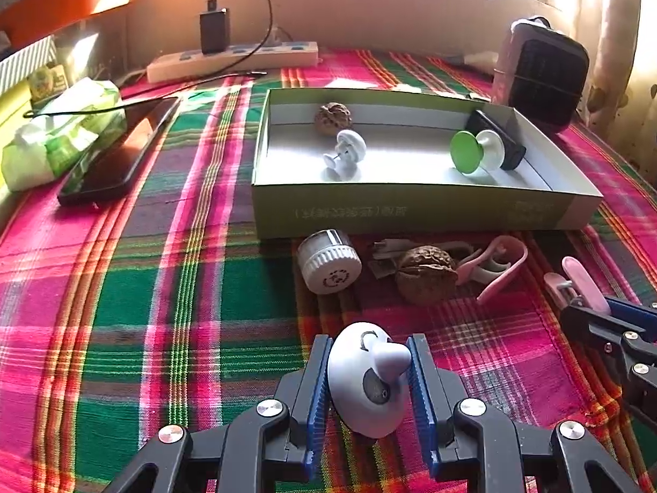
> Which one is less deep in the scene, the phone at pixel (105, 172) or the white bottle cap at pixel (329, 262)?
white bottle cap
> Estimate the real-world distance between the phone at pixel (105, 172) and the plaid cloth at pixel (134, 316). Give it in cm. Digits only.
13.9
> How much jaw opening does the white bottle cap at pixel (329, 262) require? Give it in cm. Digits only.
2.5
